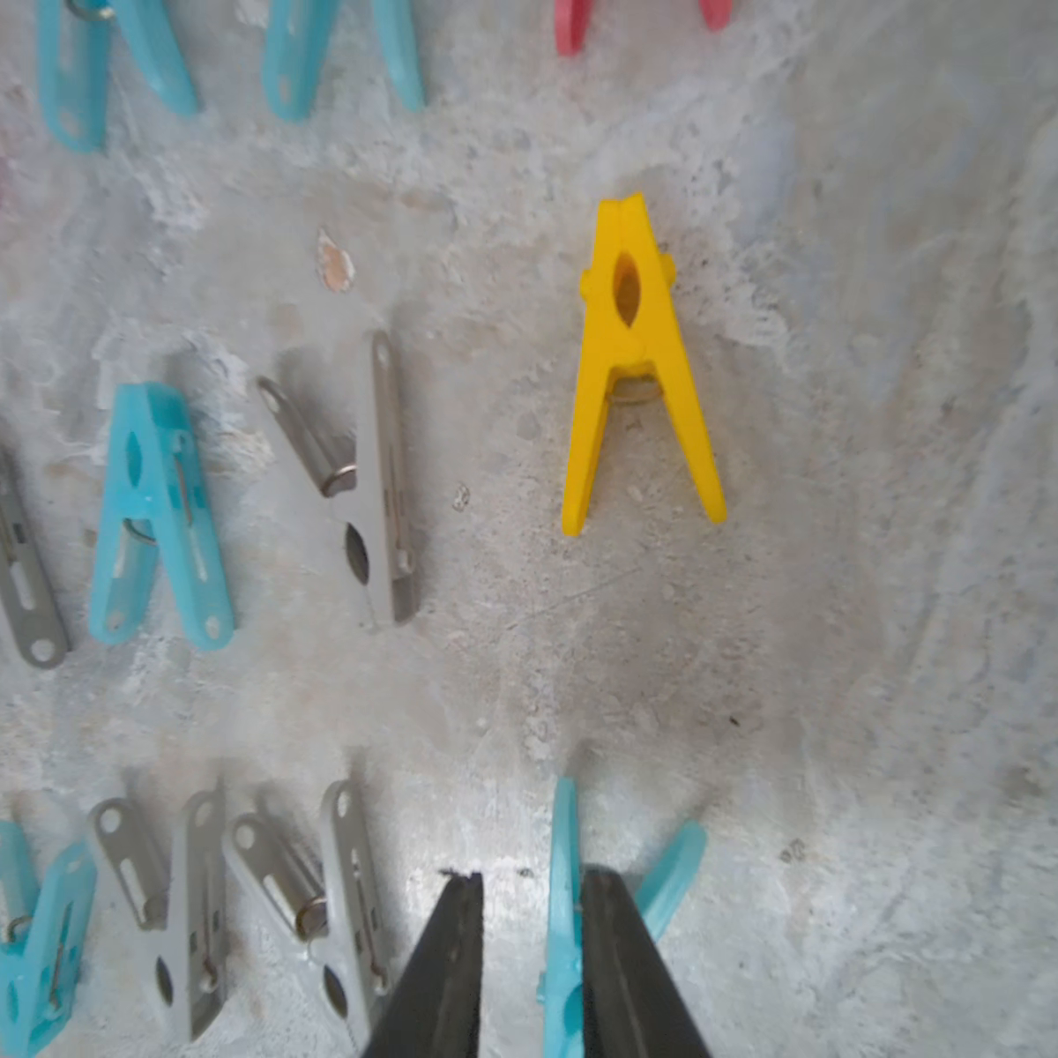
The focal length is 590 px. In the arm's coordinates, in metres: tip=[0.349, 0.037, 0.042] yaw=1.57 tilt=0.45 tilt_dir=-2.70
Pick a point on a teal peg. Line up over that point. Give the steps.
Teal peg: at (562, 852)
Spot straight below the gripper: (567, 805)
Error right in the picture ≈ 0.000 m
Error up in the picture ≈ -0.010 m
Picture right, in the arm's axes = (cos(yaw), sin(yaw)) = (cos(1.57), sin(1.57)) = (0.001, 1.000)
Picture up, in the arm's axes = (-sin(yaw), cos(yaw)) = (-1.000, 0.001)
Move = error right × picture right + error up × picture up = 0.000 × (0.001, 1.000) + (-0.010) × (-1.000, 0.001) = (0.010, 0.000) m
Target = tip + move = (0.349, 0.037) + (0.010, 0.000) = (0.359, 0.037) m
Distance to move = √(0.010² + 0.000²) = 0.010 m
Lined up before moving (within 0.02 m)? 0.010 < 0.02, so yes
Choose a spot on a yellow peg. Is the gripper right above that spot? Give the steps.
Yellow peg: at (629, 344)
Spot straight below the gripper: (567, 805)
Error right in the picture ≈ 0.012 m
Error up in the picture ≈ 0.085 m
Picture right, in the arm's axes = (cos(yaw), sin(yaw)) = (cos(1.57), sin(1.57)) = (0.001, 1.000)
Picture up, in the arm's axes = (-sin(yaw), cos(yaw)) = (-1.000, 0.001)
Move = error right × picture right + error up × picture up = 0.012 × (0.001, 1.000) + 0.085 × (-1.000, 0.001) = (-0.085, 0.012) m
Target = tip + move = (0.349, 0.037) + (-0.085, 0.012) = (0.264, 0.049) m
Distance to move = √((-0.085)² + 0.012²) = 0.086 m
Lined up (within 0.02 m)? 0.086 ≥ 0.02, so no
